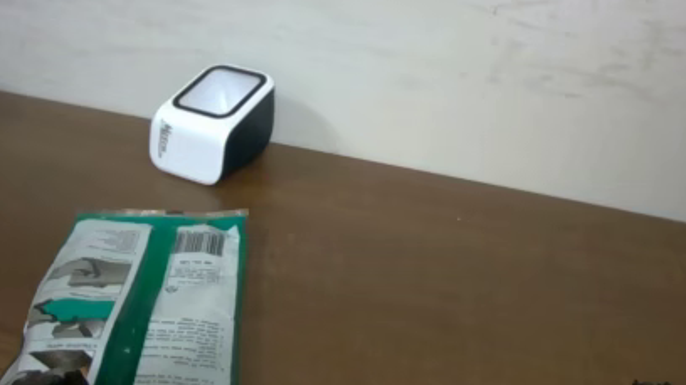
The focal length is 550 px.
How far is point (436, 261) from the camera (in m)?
0.466
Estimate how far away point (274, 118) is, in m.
0.646
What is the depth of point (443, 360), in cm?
36.0
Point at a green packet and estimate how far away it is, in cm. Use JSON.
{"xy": [135, 313], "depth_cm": 33.6}
